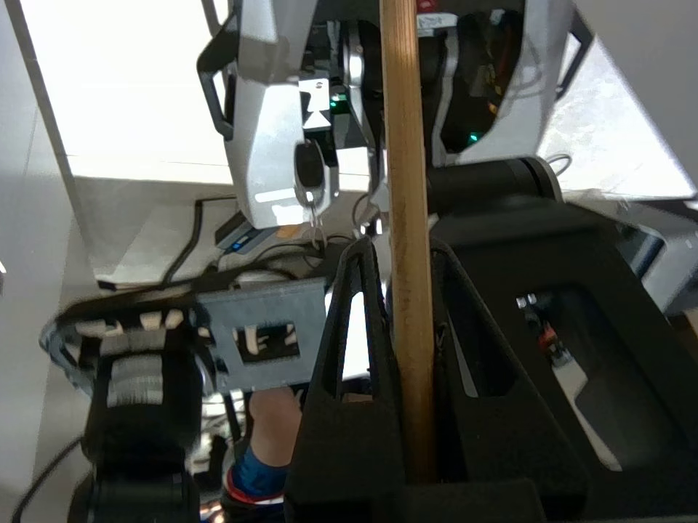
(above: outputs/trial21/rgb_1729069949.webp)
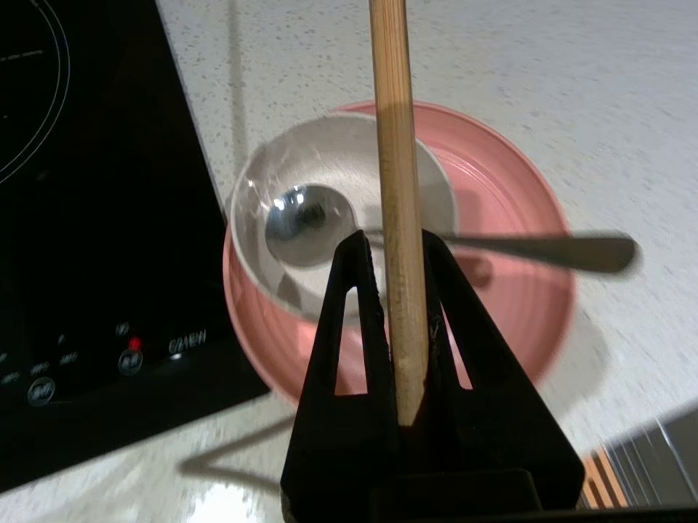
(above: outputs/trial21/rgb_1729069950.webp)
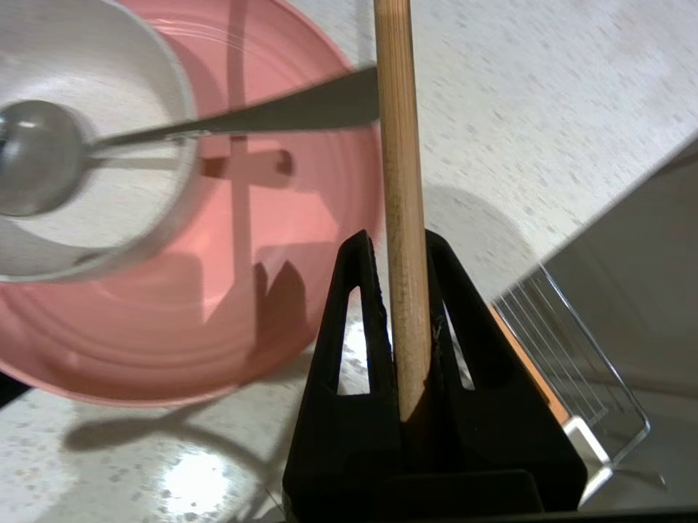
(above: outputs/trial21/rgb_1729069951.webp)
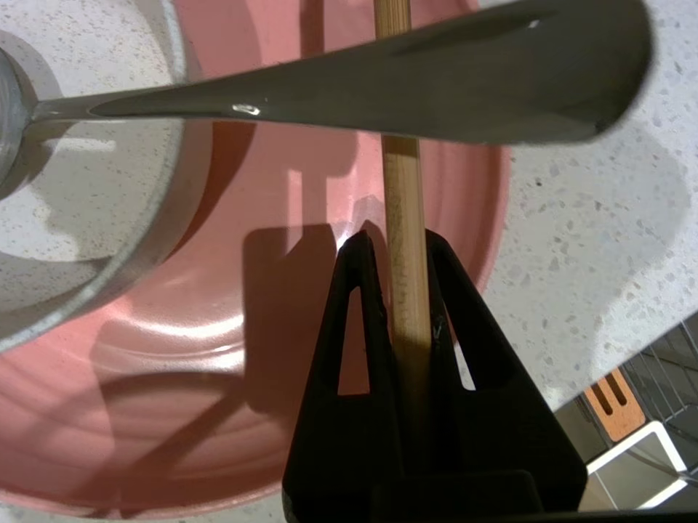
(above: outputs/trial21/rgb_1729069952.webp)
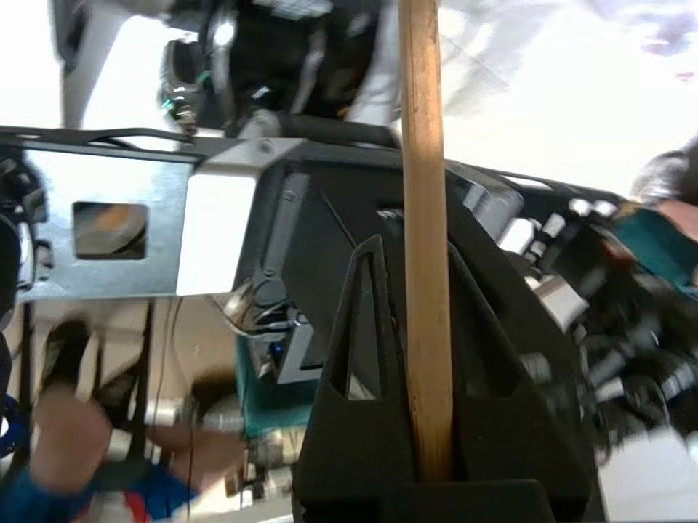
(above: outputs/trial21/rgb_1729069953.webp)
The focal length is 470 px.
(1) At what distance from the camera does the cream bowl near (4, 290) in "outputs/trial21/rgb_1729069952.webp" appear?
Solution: 14.9 cm or so.
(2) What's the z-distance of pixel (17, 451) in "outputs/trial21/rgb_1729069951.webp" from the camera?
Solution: I'd estimate 21.0 cm.
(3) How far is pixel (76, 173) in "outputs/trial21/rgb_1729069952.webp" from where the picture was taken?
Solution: I'd say 15.7 cm.
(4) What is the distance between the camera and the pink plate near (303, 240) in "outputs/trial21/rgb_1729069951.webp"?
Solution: I'd say 21.4 cm.
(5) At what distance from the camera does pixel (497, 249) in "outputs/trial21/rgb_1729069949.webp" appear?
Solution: It's roughly 39.5 cm from the lens.
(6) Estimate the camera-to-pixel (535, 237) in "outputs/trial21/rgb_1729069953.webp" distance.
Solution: Pixel (535, 237) in "outputs/trial21/rgb_1729069953.webp" sits about 58.4 cm away.
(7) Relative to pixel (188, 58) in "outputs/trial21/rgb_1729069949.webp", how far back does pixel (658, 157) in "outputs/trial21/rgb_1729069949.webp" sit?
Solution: It's 46.0 cm deeper.
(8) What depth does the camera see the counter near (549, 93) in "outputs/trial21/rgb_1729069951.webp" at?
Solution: Roughly 24.0 cm.
